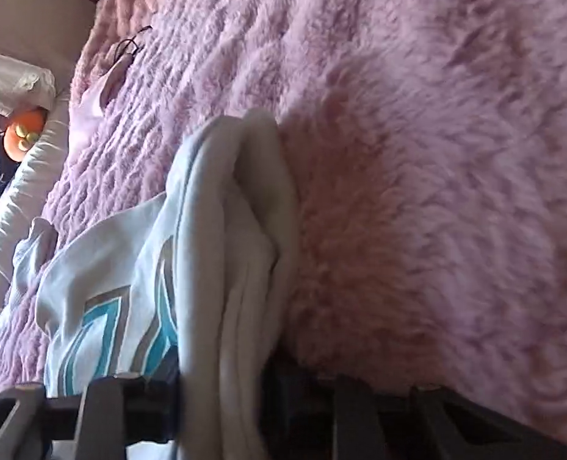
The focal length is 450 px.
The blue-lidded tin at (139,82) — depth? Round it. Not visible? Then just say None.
None
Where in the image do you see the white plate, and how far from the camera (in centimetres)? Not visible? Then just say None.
None
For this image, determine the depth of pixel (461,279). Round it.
11 centimetres
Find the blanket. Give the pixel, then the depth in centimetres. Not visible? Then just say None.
(505,134), 12 centimetres
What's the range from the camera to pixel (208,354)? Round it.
10 centimetres
